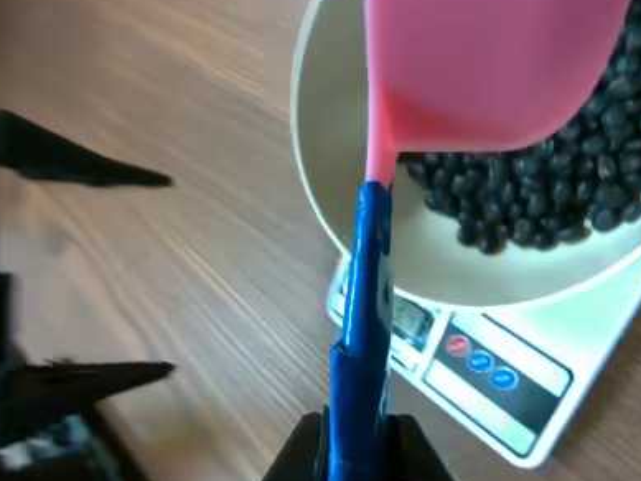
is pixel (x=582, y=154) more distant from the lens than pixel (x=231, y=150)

no

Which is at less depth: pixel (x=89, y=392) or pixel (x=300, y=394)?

pixel (x=89, y=392)

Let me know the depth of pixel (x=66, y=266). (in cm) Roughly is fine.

~61cm

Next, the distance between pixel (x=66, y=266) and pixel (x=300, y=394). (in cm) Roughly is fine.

~36cm

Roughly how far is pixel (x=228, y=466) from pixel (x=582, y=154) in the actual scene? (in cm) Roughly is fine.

~36cm

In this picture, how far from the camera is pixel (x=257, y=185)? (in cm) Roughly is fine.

~41cm

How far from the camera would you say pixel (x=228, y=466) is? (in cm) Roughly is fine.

~43cm

